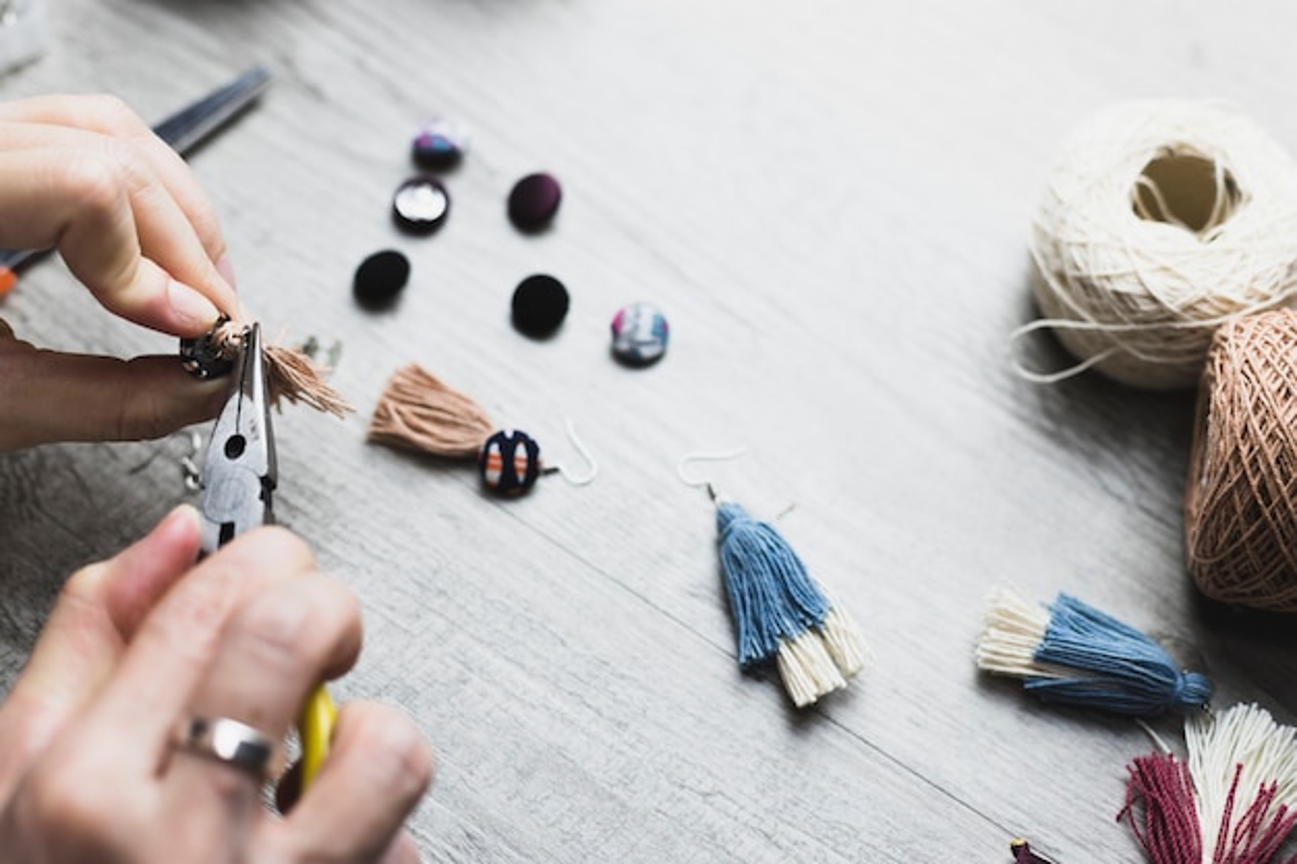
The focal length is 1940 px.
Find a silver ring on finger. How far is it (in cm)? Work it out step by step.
Location: (233, 744)
Endpoints: (181, 726), (282, 765)
Size in the image = √((282 − 181)² + (765 − 726)²) = 108 px
True size ≈ 1.9 cm
Distance from the camera = focal length × true size / size in the image = 1940 × 1.9 / 108 = 34.1 cm
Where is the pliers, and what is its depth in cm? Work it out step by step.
Location: (251, 506)
Endpoints: (243, 332), (309, 784)
Size in the image = √((309 − 243)² + (784 − 332)²) = 457 px
True size ≈ 9.5 cm
Distance from the camera = focal length × true size / size in the image = 1940 × 9.5 / 457 = 40.3 cm
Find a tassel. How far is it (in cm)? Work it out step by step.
Location: (1084, 659)
Endpoints: (985, 626), (1208, 699)
Size in the image = √((1208 − 985)² + (699 − 626)²) = 235 px
True size ≈ 5.5 cm
Distance from the camera = focal length × true size / size in the image = 1940 × 5.5 / 235 = 45.4 cm
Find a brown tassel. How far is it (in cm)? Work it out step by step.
Location: (284, 371)
Endpoints: (214, 330), (351, 411)
Size in the image = √((351 − 214)² + (411 − 330)²) = 159 px
True size ≈ 3.6 cm
Distance from the camera = focal length × true size / size in the image = 1940 × 3.6 / 159 = 43.9 cm
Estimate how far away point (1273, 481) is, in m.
0.428
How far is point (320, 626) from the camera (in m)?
0.344
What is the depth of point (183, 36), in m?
0.530
